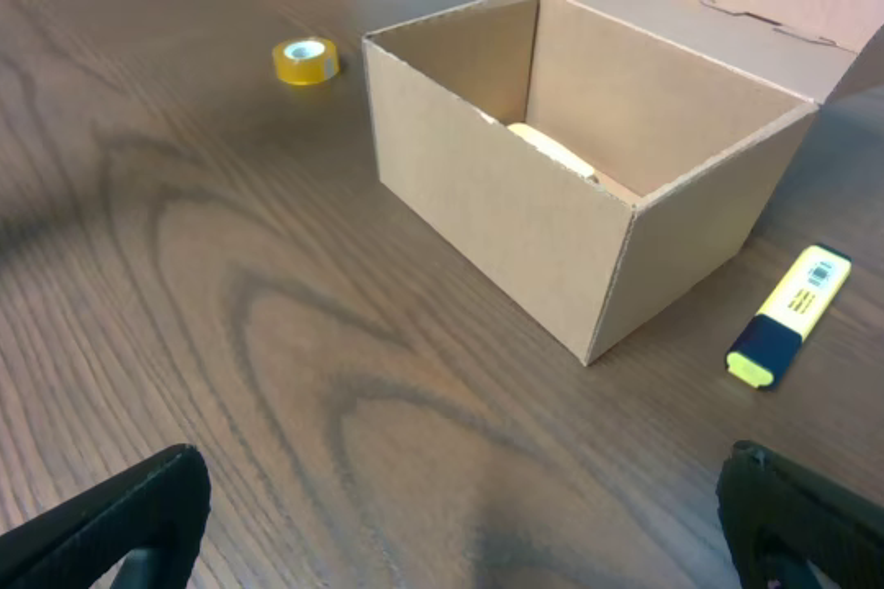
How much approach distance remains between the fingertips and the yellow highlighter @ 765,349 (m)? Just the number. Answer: 0.149
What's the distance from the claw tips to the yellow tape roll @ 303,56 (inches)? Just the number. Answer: 17.6
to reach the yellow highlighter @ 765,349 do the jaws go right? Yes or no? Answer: yes
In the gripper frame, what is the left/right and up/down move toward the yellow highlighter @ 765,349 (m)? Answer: 0.148 to the right and 0.059 down
